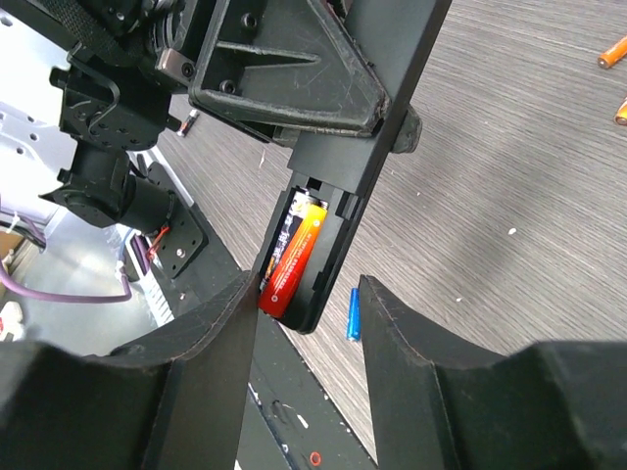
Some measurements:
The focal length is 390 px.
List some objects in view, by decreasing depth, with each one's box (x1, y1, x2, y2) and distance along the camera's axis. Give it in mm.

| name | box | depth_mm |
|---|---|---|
| orange and red battery | [258, 188, 328, 318] | 137 |
| orange battery | [258, 204, 327, 318] | 137 |

